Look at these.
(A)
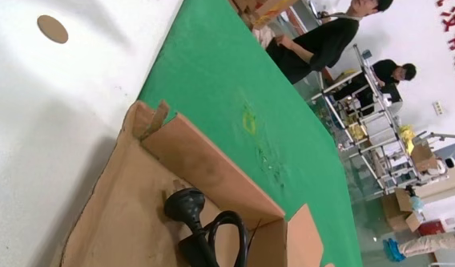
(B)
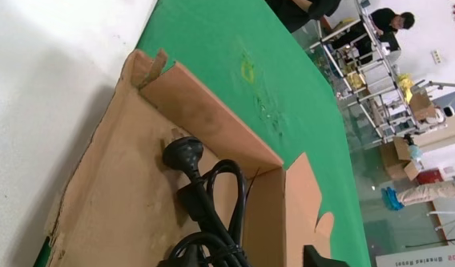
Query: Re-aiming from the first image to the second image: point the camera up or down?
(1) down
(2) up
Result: (1) down
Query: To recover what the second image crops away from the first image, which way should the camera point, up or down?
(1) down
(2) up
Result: (2) up
